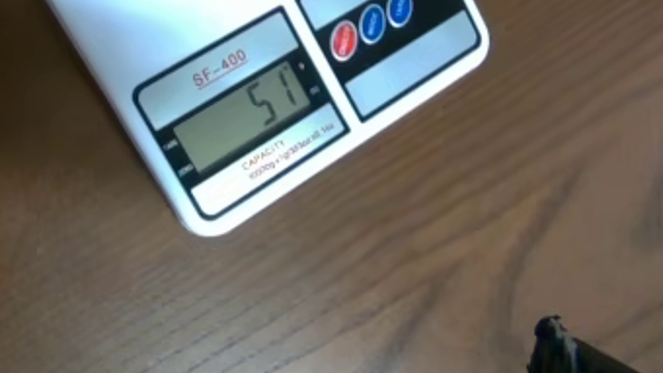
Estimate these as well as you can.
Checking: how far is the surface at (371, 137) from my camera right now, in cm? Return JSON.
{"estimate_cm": 26.7}
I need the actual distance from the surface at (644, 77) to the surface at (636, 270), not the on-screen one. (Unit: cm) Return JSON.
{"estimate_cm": 9.3}
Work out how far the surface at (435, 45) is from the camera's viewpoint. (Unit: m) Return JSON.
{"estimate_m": 0.268}
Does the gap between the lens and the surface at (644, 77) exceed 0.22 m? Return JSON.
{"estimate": true}
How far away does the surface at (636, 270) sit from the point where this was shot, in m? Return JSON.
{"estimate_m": 0.317}
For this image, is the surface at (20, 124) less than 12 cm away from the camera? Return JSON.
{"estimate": false}
